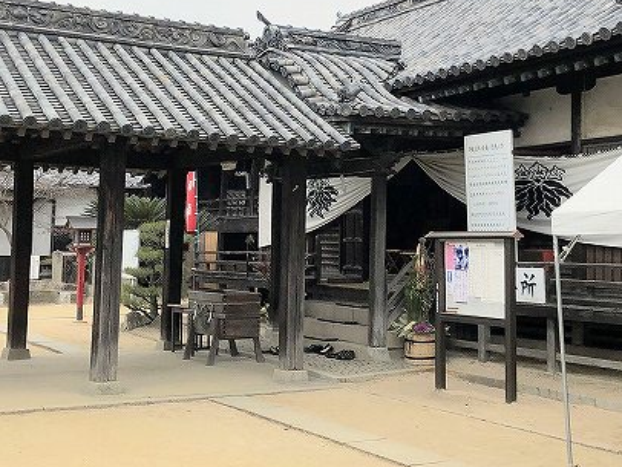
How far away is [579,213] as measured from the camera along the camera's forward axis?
7181mm

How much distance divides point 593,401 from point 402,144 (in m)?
4.65

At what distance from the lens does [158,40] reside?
42.1 feet

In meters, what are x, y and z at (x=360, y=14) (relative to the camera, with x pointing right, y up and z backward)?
(1.25, 5.49, -22.39)

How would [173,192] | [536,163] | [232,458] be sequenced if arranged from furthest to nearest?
[173,192], [536,163], [232,458]

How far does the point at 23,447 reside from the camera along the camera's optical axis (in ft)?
26.7

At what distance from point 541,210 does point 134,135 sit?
574cm

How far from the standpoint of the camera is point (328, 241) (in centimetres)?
1707

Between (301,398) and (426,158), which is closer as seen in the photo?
(301,398)

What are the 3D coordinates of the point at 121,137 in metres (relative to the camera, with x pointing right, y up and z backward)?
(-2.13, 1.09, -10.08)

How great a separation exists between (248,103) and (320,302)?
448cm

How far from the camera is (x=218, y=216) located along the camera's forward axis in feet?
68.7

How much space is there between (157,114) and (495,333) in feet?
20.0

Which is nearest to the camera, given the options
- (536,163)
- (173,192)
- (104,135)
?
(104,135)

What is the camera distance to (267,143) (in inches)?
423

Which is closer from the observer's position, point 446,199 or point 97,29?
point 97,29

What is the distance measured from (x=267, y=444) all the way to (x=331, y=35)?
8478mm

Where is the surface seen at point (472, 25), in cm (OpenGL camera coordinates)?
(292, 377, -1622)

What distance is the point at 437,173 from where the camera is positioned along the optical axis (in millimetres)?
13648

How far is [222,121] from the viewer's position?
35.6ft

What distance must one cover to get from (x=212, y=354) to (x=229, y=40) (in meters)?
4.70

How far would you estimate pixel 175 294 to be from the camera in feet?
49.4
